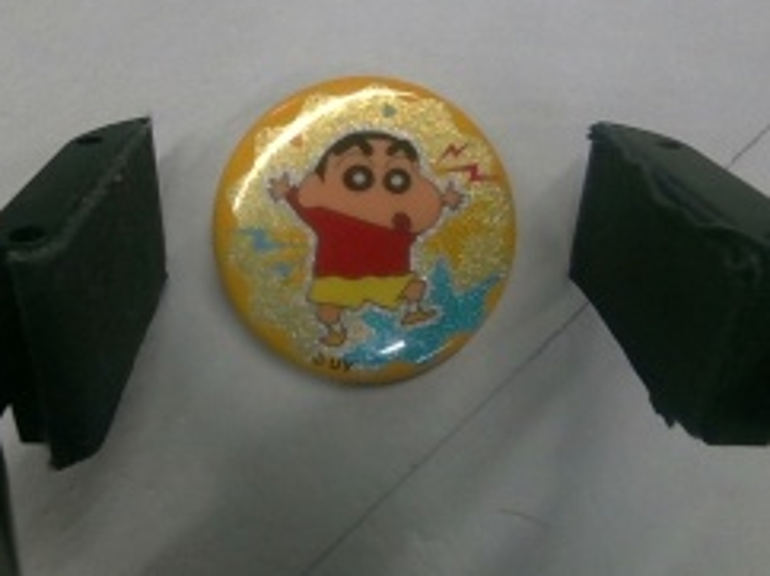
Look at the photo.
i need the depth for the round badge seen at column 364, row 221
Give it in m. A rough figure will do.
0.10 meters

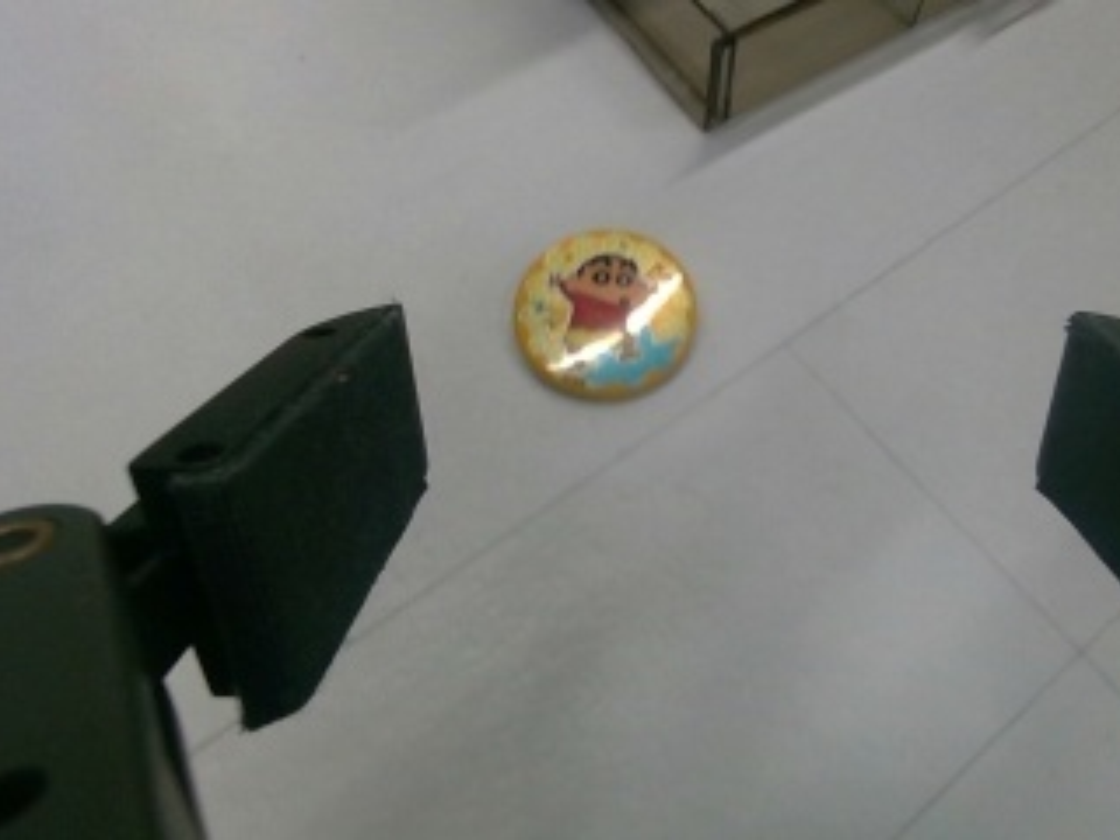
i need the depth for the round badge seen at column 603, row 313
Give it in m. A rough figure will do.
0.18 meters

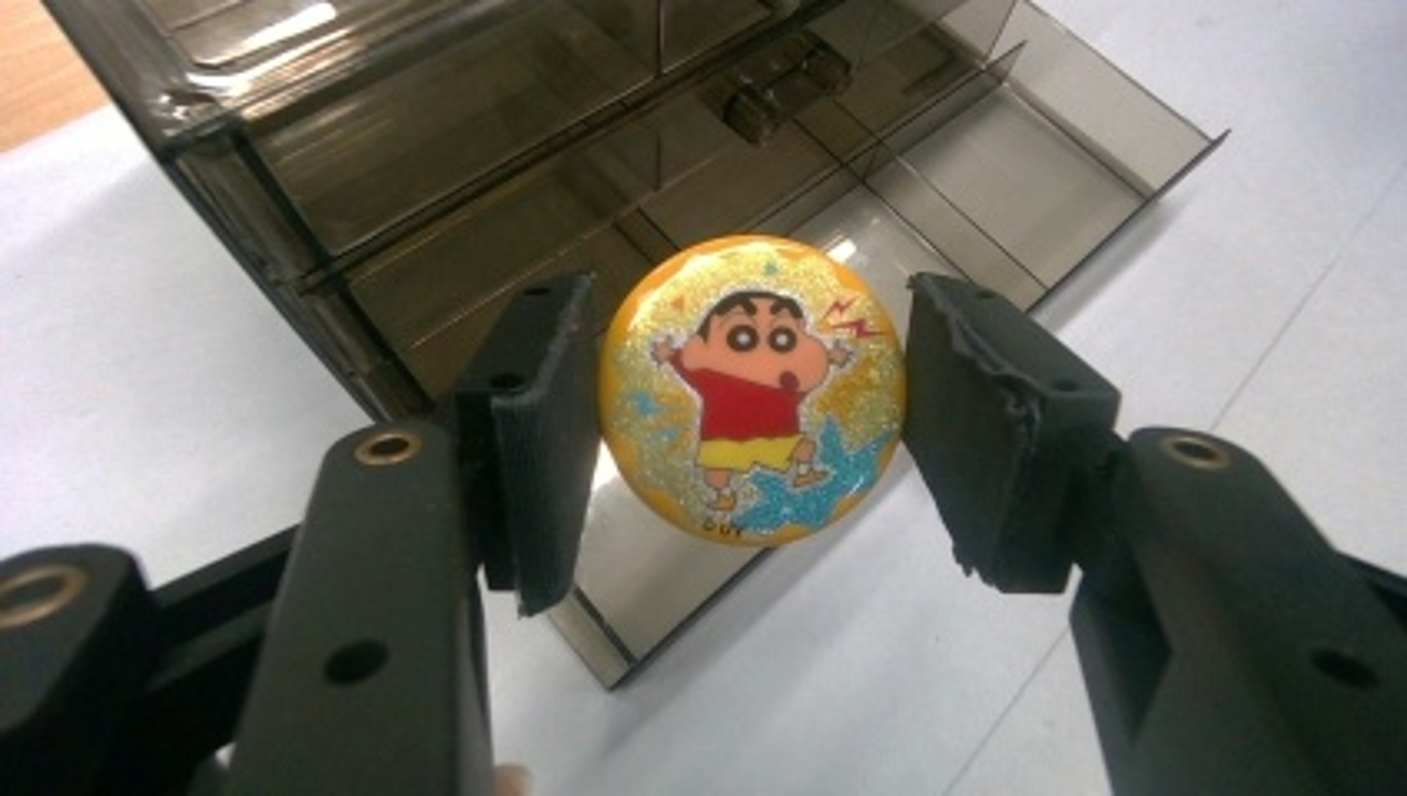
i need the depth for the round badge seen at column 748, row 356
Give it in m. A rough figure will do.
0.10 meters

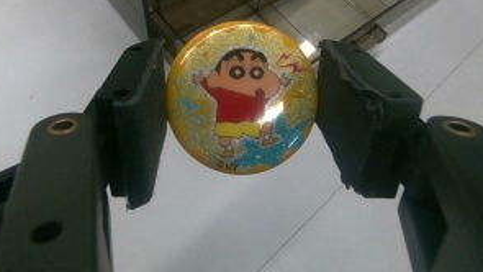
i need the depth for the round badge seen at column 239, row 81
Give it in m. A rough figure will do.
0.10 meters

